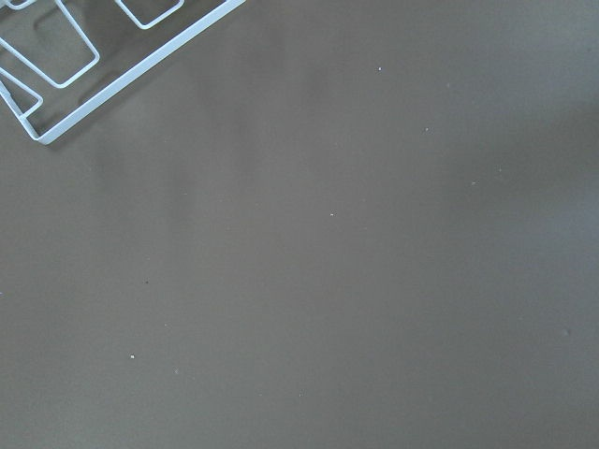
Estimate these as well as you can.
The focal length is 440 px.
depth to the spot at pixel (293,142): 36.8 centimetres.
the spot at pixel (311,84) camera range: 37.2 centimetres.
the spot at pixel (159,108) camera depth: 37.1 centimetres.
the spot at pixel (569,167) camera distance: 36.5 centimetres.
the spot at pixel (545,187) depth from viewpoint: 36.4 centimetres.
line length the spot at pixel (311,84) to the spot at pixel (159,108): 13.1 centimetres.
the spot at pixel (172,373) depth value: 35.3 centimetres.
